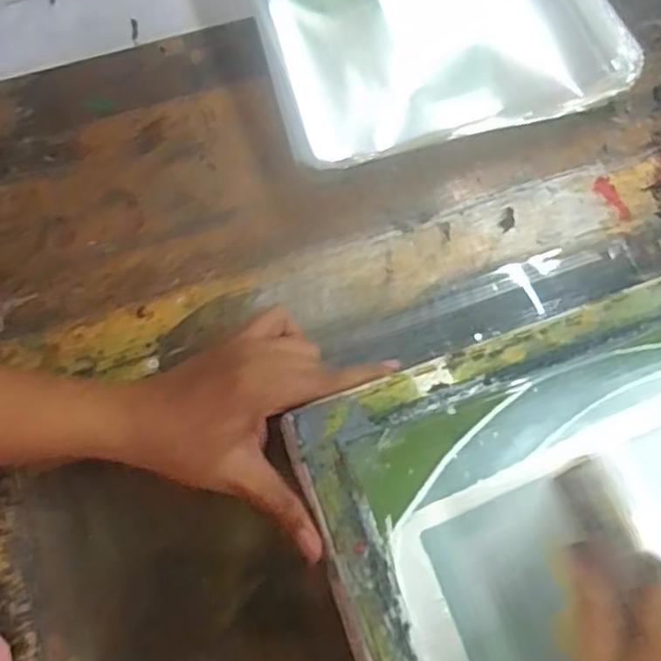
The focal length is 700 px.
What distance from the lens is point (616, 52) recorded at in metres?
0.523

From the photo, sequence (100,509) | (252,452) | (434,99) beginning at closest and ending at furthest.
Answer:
(252,452) < (434,99) < (100,509)

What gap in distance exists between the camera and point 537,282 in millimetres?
522

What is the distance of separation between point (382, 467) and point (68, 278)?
251mm

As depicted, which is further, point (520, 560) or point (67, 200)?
point (67, 200)

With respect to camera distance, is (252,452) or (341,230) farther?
(341,230)

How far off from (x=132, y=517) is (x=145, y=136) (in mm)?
301

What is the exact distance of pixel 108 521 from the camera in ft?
1.848

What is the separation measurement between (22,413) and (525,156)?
16.01 inches

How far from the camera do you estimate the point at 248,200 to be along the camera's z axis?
514 mm

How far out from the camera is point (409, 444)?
1.459ft

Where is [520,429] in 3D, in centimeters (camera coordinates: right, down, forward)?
(11.7, 5.8, 46.0)

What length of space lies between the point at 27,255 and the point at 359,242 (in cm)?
24.3

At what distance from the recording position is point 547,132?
0.561m

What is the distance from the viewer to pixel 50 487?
550 mm

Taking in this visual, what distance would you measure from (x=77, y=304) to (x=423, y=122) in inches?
11.00

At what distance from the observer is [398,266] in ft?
1.677

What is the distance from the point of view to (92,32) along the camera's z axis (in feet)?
1.803

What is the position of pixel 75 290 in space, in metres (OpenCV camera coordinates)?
(-0.182, -0.030, 0.484)

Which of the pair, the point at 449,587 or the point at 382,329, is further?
the point at 382,329

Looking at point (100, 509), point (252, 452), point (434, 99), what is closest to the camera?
point (252, 452)

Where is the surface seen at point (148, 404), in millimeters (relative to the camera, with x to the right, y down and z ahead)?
(-106, 40, 405)
